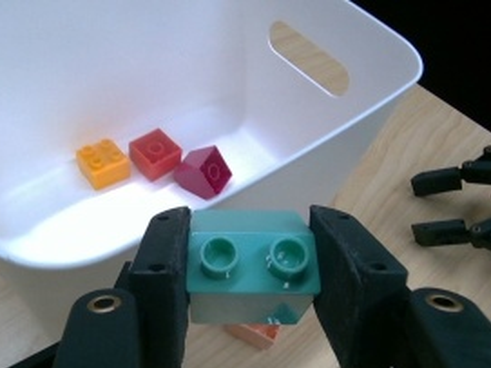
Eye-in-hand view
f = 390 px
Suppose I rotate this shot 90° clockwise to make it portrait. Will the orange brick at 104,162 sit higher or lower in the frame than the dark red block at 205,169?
Higher
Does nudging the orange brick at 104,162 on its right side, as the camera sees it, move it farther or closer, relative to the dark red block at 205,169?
Farther
